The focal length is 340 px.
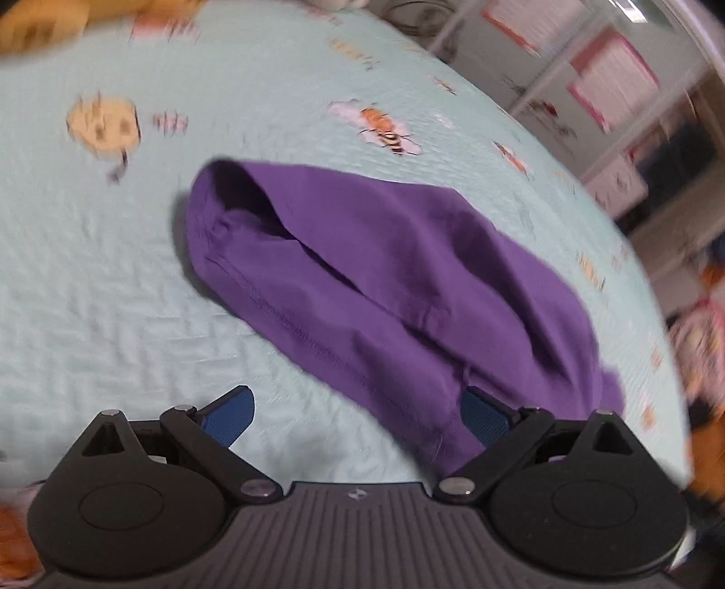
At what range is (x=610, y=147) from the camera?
161.0 centimetres

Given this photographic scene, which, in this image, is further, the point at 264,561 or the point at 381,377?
the point at 381,377

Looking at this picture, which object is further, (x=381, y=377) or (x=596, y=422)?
(x=381, y=377)

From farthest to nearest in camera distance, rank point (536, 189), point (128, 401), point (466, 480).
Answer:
point (536, 189)
point (128, 401)
point (466, 480)

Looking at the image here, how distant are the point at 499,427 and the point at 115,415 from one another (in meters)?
0.127

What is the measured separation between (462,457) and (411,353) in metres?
0.082

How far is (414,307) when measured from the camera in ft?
0.848

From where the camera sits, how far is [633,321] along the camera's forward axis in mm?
700

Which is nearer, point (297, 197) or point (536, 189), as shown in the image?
point (297, 197)

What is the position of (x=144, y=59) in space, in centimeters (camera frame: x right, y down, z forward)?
(-25.7, -30.1, 26.2)

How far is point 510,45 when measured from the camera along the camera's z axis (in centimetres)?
145.7

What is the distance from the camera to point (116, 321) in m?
0.152

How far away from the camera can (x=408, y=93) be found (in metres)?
0.573

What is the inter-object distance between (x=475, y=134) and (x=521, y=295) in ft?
1.772

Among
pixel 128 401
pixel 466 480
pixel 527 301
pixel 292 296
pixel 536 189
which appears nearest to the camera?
pixel 466 480

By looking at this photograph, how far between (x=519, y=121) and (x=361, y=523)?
2.416 m

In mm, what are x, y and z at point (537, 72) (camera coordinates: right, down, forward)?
(1141, -1488, 1513)

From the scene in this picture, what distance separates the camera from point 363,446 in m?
0.195

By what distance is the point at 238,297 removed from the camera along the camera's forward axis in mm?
199

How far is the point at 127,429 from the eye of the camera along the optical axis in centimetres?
7.4

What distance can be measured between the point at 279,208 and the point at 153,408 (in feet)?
0.515

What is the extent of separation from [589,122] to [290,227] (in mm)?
2378

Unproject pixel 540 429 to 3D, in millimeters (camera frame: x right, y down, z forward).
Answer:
(52, 34, 80)
